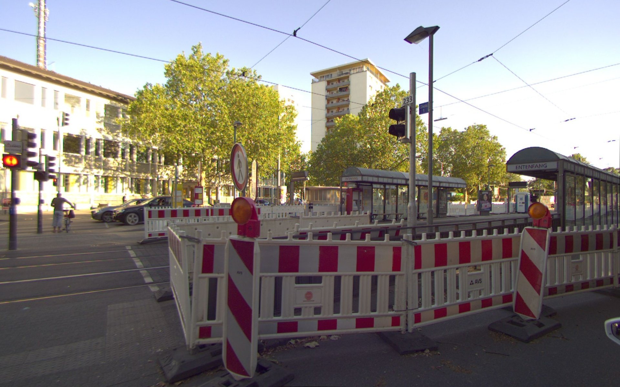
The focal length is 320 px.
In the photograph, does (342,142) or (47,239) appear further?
(342,142)

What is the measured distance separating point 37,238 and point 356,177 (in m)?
13.5

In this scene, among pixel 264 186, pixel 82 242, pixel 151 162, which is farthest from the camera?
pixel 264 186

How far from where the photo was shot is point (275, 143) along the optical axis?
1418 inches

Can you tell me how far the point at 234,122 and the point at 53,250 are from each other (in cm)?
746

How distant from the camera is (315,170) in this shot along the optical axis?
189ft

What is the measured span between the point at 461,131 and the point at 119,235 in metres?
70.8

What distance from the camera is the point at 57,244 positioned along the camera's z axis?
32.3 feet

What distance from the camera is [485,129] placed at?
7030 centimetres

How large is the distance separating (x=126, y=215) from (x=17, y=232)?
15.9ft

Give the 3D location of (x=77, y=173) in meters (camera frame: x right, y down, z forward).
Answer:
(-23.76, -2.11, 32.17)

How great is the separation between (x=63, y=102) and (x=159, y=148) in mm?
10031

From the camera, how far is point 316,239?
4143 millimetres

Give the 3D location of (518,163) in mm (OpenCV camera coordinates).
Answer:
(7181, -1063, 11056)

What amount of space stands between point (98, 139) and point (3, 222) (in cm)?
1801

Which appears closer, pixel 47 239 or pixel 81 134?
pixel 47 239

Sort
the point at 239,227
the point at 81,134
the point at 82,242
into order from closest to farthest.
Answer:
the point at 239,227 < the point at 82,242 < the point at 81,134

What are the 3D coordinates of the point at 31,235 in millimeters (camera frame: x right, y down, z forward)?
(-10699, 1440, 12095)

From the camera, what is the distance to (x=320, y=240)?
416cm

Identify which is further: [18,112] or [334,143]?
[334,143]

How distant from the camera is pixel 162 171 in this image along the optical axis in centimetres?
4071

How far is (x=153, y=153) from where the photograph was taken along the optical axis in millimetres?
39531

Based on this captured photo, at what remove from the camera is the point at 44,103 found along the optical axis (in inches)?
1164
